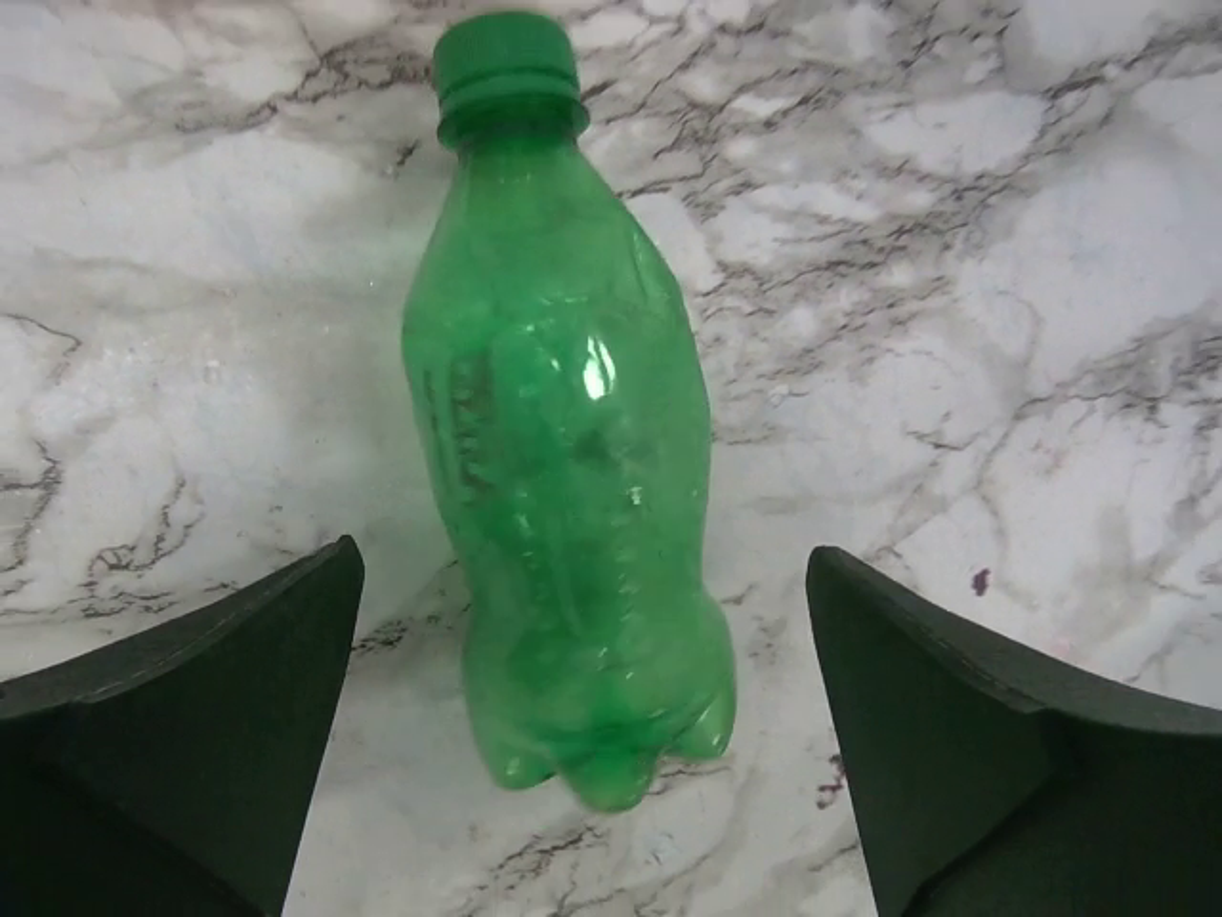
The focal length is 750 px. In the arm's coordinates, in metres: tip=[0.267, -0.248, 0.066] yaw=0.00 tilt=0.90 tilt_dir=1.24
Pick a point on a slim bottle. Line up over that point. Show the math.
Slim bottle: at (564, 478)
Going straight down, the gripper lands at: (583, 562)
Gap right in the image: about -0.005 m
Gap up in the image: about 0.017 m
Image right, in the arm's axes = (cos(yaw), sin(yaw)) = (cos(0.00), sin(0.00)) = (1.000, 0.000)
Image up, in the arm's axes = (-sin(yaw), cos(yaw)) = (0.000, 1.000)
Move = gap right * image right + gap up * image up = -0.005 * (1.000, 0.000) + 0.017 * (0.000, 1.000) = (-0.005, 0.017) m
Target = tip + move = (0.267, -0.248) + (-0.005, 0.017) = (0.262, -0.231) m
Distance to move = sqrt((-0.005)^2 + 0.017^2) = 0.018 m
Already lined up (within 0.02 m)? 0.018 < 0.02, so yes
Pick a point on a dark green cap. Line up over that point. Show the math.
Dark green cap: at (506, 73)
Going straight down, the gripper lands at: (583, 562)
Gap right in the image: about -0.012 m
Gap up in the image: about 0.097 m
Image right, in the arm's axes = (cos(yaw), sin(yaw)) = (cos(0.00), sin(0.00)) = (1.000, 0.000)
Image up, in the arm's axes = (-sin(yaw), cos(yaw)) = (0.000, 1.000)
Move = gap right * image right + gap up * image up = -0.012 * (1.000, 0.000) + 0.097 * (0.000, 1.000) = (-0.012, 0.097) m
Target = tip + move = (0.267, -0.248) + (-0.012, 0.097) = (0.255, -0.151) m
Distance to move = sqrt((-0.012)^2 + 0.097^2) = 0.098 m
Already lined up (within 0.02 m)? 0.098 >= 0.02, so no
